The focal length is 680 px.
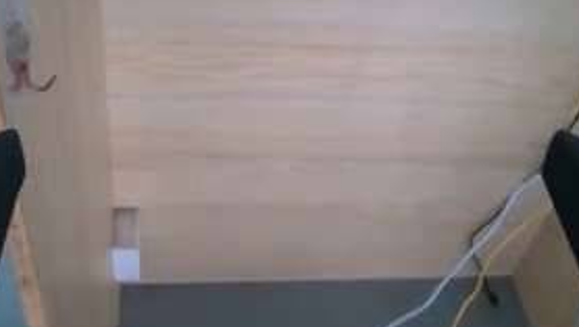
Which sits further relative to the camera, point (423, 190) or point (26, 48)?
point (423, 190)

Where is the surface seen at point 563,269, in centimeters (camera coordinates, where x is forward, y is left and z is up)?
(117.6, -44.4, -17.7)

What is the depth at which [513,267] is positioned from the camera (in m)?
1.300

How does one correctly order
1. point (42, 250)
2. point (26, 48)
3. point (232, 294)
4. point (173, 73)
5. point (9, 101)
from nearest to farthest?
point (9, 101), point (26, 48), point (42, 250), point (173, 73), point (232, 294)

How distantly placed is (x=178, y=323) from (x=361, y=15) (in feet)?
1.967

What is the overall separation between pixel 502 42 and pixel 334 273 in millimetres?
508

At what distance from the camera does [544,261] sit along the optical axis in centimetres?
122.4

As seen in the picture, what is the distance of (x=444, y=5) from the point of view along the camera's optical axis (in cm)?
89.1

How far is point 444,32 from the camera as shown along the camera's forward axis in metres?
0.920

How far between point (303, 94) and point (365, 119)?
0.106m

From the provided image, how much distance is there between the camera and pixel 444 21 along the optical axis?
2.982 feet

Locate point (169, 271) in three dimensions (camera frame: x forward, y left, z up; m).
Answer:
(1.179, 0.203, -0.189)

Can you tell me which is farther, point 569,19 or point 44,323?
point 569,19

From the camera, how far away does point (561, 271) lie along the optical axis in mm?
1181

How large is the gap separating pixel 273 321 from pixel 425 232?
0.299 meters

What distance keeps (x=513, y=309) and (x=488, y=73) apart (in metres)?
0.496

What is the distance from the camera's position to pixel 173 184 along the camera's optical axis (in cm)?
103.4

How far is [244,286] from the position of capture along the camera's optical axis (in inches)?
48.43

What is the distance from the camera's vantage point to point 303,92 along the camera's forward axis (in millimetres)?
952

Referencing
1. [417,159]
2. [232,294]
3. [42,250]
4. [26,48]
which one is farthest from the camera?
[232,294]

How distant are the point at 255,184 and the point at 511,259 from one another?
1.687ft

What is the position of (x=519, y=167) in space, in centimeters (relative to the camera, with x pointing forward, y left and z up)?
(112.3, -35.6, -1.1)

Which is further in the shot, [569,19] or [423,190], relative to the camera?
[423,190]
